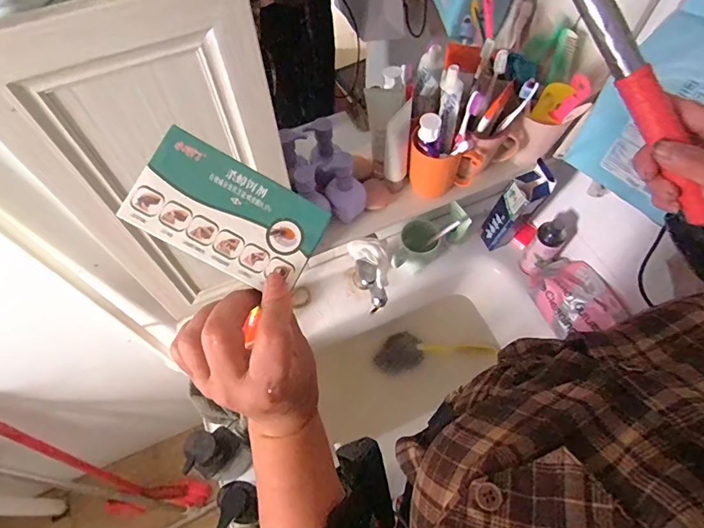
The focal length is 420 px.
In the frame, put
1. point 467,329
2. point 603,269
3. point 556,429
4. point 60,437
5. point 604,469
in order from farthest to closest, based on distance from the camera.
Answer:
point 60,437, point 467,329, point 603,269, point 556,429, point 604,469

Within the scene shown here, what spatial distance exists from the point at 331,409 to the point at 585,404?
737 millimetres

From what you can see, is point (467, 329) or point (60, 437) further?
point (60, 437)

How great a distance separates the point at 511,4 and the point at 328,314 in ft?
2.209

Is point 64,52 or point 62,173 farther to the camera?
point 62,173

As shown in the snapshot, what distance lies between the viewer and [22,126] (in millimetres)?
327

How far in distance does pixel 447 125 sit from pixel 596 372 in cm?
47.9

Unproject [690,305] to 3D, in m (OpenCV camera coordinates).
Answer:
(0.213, 0.026, 0.271)

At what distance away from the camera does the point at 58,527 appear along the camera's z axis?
1.441 meters

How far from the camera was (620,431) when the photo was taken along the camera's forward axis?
214mm

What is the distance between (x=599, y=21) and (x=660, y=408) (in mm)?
272

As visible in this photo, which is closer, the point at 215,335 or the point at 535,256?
the point at 215,335

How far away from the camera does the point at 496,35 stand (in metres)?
0.768

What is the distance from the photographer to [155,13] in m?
0.311

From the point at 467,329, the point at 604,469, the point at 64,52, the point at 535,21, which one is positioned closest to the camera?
the point at 604,469

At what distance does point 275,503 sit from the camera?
283 millimetres

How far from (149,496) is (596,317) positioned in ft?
4.549

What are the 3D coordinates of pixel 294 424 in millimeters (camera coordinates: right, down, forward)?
(-38, 105, 277)

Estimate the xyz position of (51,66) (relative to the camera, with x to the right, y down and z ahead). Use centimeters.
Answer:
(-22.3, -14.6, 31.0)

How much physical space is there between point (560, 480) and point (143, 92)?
403 mm

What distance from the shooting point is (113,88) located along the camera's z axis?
0.343m

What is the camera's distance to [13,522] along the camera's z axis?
4.728 ft

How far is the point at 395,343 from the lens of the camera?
38.28 inches
